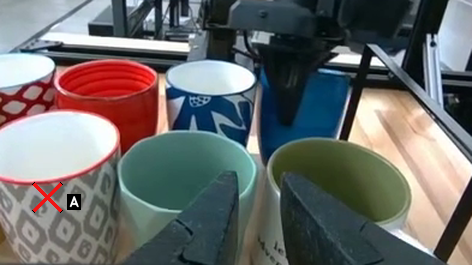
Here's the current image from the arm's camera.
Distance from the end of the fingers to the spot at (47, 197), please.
Around 16.1 centimeters
